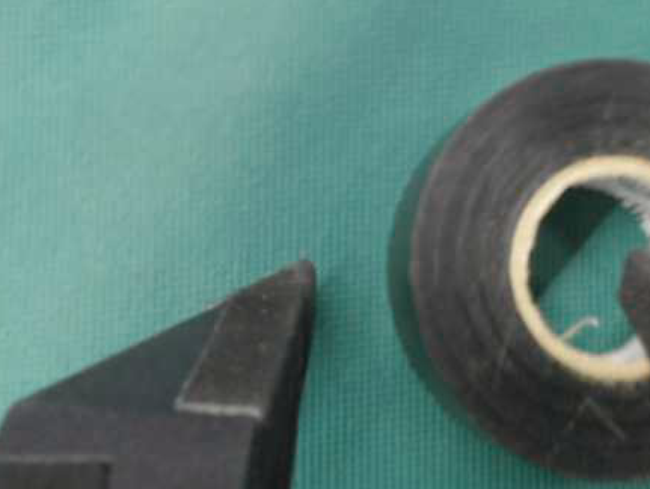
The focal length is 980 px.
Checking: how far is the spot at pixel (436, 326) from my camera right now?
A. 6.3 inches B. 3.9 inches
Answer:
A
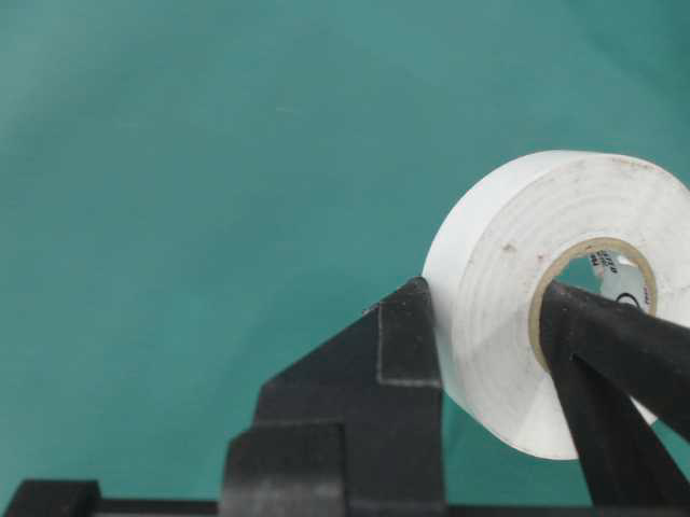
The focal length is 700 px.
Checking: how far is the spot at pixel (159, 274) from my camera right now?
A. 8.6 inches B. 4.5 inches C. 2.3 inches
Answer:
A
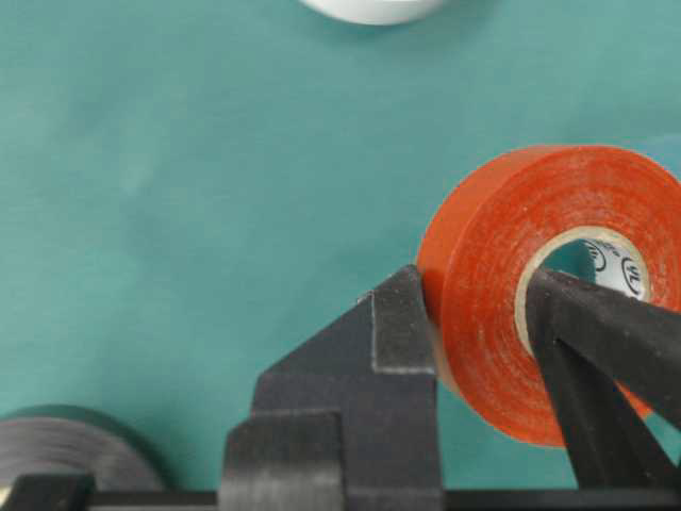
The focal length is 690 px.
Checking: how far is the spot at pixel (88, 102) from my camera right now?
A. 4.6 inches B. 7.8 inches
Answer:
B
